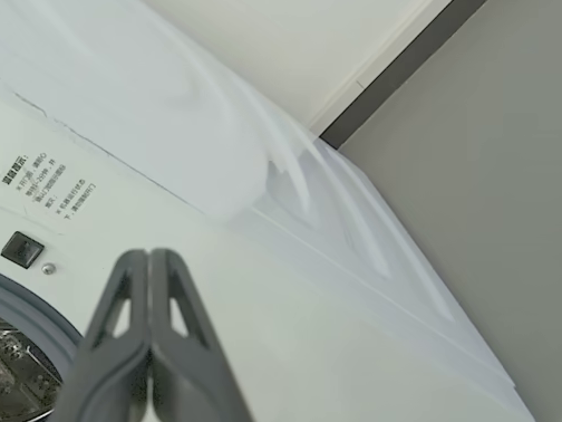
Please report the distance between the lens and the spot at pixel (x=462, y=113). [inches]
The estimated depth of the spot at pixel (x=462, y=113) from the camera is 34.3 inches.
Please report the distance between the lens and the spot at pixel (x=404, y=134). [inches]
The estimated depth of the spot at pixel (x=404, y=134) from the camera is 36.9 inches.
Please report the distance between the lens and the spot at pixel (x=504, y=396). [inches]
The estimated depth of the spot at pixel (x=504, y=396) from the camera is 20.9 inches.
Please report the distance between the lens and the spot at pixel (x=203, y=113). [inches]
The estimated depth of the spot at pixel (x=203, y=113) from the camera is 20.6 inches.
Please report the distance between the lens and the spot at pixel (x=94, y=256). [inches]
The estimated depth of the spot at pixel (x=94, y=256) from the camera is 13.0 inches.
